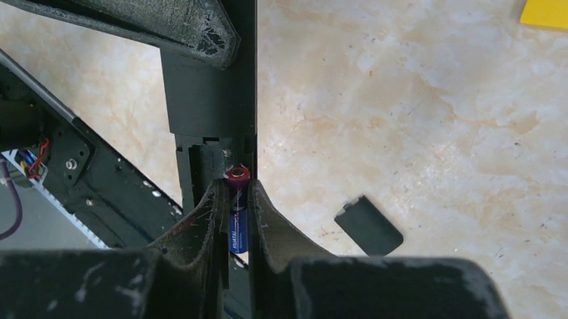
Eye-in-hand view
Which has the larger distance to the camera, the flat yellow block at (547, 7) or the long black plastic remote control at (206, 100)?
the flat yellow block
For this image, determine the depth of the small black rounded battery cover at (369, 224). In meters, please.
around 0.312 meters
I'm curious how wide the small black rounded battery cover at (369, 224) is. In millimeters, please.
around 39 millimeters
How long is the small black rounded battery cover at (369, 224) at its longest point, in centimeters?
around 6.0 centimeters
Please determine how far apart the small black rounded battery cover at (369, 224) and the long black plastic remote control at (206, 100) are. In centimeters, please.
around 24.4 centimeters
